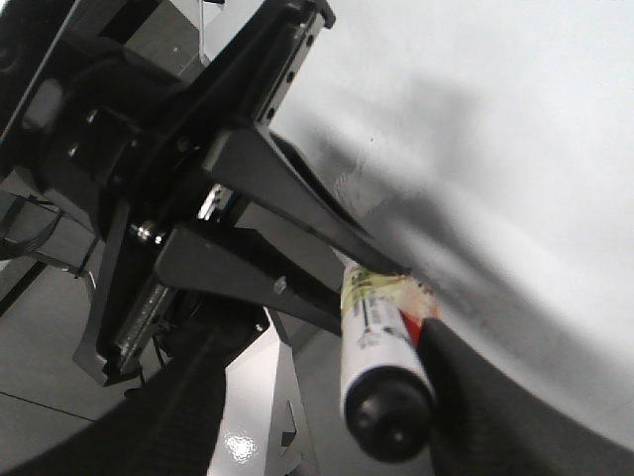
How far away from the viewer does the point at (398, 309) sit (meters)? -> Somewhere near 0.125 m.
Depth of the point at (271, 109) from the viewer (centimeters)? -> It's roughly 17.6 cm from the lens.
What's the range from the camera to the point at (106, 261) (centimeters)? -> Approximately 17.0 cm.
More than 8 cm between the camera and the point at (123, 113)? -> yes
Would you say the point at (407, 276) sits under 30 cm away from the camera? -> yes
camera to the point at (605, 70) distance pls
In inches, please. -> 6.7 in, roughly.
